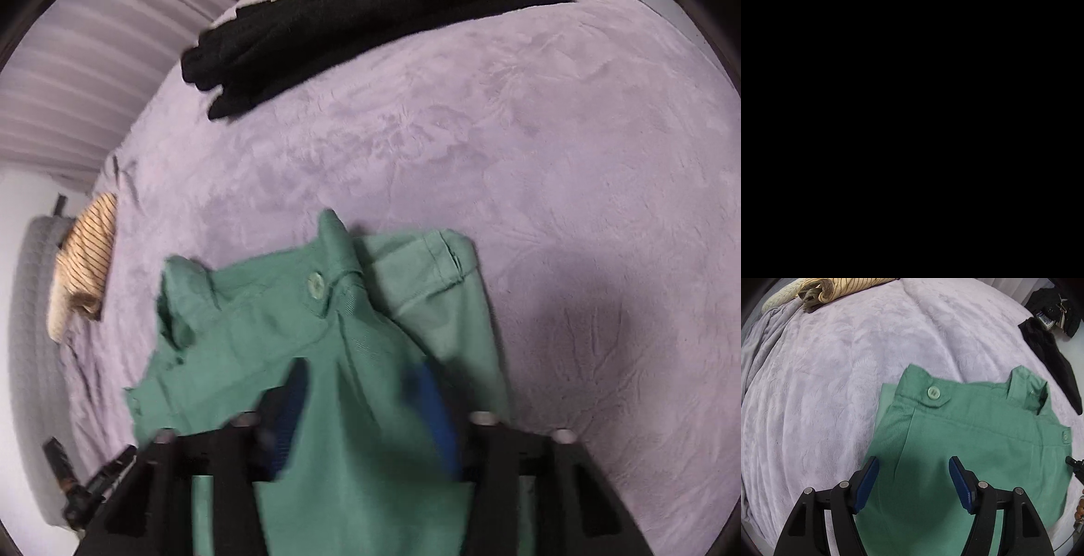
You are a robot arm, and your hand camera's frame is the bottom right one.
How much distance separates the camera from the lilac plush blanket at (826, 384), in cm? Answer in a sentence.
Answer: The estimated depth of the lilac plush blanket at (826, 384) from the camera is 17.5 centimeters.
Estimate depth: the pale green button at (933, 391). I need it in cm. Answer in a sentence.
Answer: The distance from the camera to the pale green button at (933, 391) is 15.5 centimeters.
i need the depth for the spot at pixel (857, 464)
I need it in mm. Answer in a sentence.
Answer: The distance from the camera to the spot at pixel (857, 464) is 148 millimeters.
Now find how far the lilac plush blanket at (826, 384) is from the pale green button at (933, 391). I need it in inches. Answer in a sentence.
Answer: A straight line from the pale green button at (933, 391) to the lilac plush blanket at (826, 384) would be 6.6 inches long.
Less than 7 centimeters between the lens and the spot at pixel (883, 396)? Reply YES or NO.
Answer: NO
